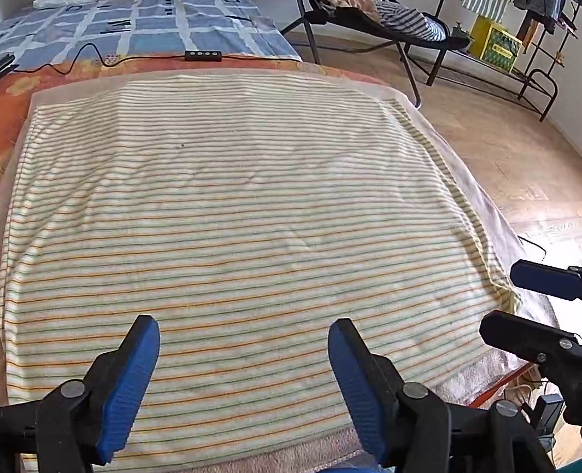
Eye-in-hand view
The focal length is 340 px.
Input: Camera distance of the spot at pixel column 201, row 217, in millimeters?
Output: around 303 mm
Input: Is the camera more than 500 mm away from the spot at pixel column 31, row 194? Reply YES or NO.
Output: NO
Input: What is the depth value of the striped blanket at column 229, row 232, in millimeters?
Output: around 300 mm
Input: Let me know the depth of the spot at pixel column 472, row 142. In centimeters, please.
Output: around 134.4 cm
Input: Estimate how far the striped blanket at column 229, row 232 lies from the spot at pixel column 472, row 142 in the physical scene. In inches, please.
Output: around 56.7 in
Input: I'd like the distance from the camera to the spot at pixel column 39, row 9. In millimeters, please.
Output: around 762 mm
